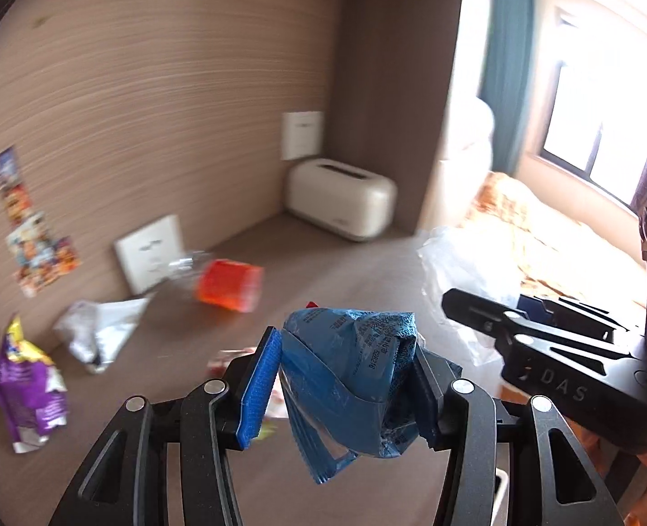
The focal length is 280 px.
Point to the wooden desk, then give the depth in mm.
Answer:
(317,273), 382 mm

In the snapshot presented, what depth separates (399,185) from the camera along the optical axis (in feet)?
1.514

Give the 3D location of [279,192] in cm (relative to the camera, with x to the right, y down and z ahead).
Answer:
(-7.8, -12.6, 48.0)

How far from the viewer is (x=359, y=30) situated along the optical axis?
35.3 centimetres

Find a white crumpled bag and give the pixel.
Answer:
(100,332)

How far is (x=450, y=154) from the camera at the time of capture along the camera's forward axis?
2.250ft

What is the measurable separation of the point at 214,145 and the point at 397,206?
32.2 centimetres

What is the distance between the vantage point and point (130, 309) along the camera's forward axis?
250mm

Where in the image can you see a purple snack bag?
(27, 390)

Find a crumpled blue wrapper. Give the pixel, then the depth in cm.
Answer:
(353, 372), 9.2 cm

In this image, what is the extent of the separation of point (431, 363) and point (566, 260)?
1511mm

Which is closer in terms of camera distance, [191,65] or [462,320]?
[462,320]

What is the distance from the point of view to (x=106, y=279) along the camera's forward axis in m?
0.269

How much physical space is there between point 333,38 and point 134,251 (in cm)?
46.9

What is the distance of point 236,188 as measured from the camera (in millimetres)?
397

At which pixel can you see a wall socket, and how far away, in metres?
(302, 135), 0.451 metres

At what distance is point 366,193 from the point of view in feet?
1.321

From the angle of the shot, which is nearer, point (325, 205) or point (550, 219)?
point (325, 205)

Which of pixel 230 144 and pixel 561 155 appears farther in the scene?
pixel 561 155

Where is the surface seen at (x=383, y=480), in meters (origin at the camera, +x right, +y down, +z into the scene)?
(0.047, 0.178, 0.173)

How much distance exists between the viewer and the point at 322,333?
0.106m

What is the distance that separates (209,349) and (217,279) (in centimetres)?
7.6
